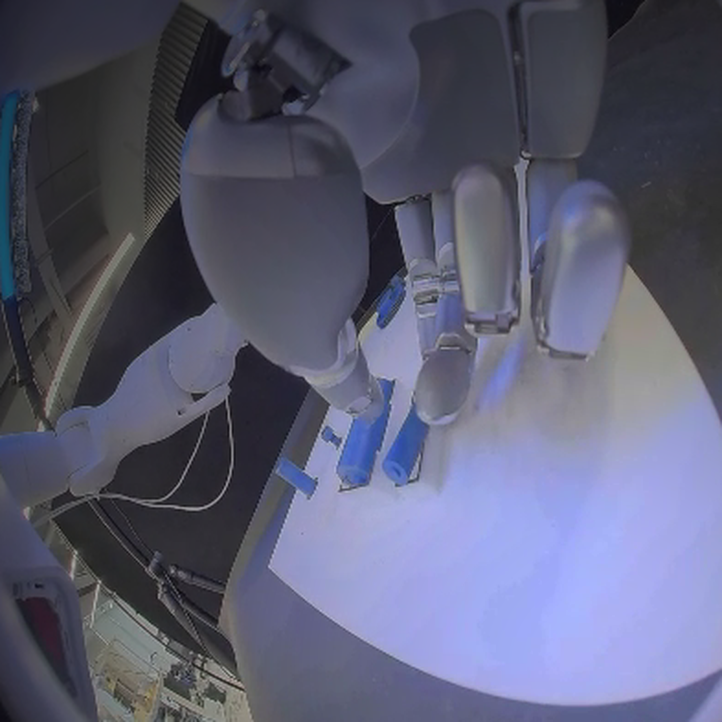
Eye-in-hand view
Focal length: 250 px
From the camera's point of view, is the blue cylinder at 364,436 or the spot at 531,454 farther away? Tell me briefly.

Looks like the blue cylinder at 364,436.

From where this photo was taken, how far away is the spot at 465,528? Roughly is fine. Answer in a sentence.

I'd say 3in.

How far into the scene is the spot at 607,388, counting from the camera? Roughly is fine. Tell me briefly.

Around 2in.

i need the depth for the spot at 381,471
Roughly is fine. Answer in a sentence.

The camera is 5in from the spot at 381,471.

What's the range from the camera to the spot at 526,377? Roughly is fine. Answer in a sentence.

Its depth is about 4in.

